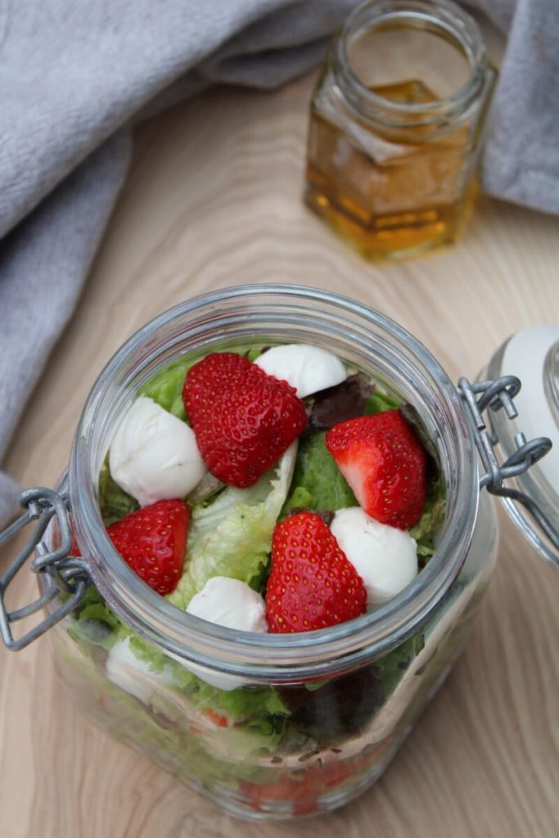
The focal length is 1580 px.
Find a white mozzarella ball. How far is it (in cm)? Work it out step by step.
Position in the image: (229, 615)
Edges: (214, 686), (234, 579)
Size in the image = sqrt((234 - 214)**2 + (686 - 579)**2) = 109 px
Actual size ~ 2.6 cm
Distance = focal length * actual size / size in the image = 1580 * 2.6 / 109 = 37.7 cm
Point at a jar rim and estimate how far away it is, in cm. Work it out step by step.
Position in the image: (246, 642)
Edges: (206, 294), (320, 673)
Size in the image = sqrt((320 - 206)**2 + (673 - 294)**2) = 396 px
Actual size ~ 9.3 cm
Distance = focal length * actual size / size in the image = 1580 * 9.3 / 396 = 37.1 cm
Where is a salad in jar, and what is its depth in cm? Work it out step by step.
Position in the image: (263, 561)
Edges: (240, 813), (280, 344)
Size in the image = sqrt((280 - 240)**2 + (813 - 344)**2) = 471 px
Actual size ~ 11.8 cm
Distance = focal length * actual size / size in the image = 1580 * 11.8 / 471 = 39.6 cm
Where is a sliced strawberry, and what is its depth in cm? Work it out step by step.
Position in the image: (240, 416)
Edges: (211, 353), (265, 469)
Size in the image = sqrt((265 - 211)**2 + (469 - 353)**2) = 128 px
Actual size ~ 3.2 cm
Distance = focal length * actual size / size in the image = 1580 * 3.2 / 128 = 39.5 cm
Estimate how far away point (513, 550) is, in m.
0.49
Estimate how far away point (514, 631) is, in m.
0.48
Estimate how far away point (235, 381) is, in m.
0.40
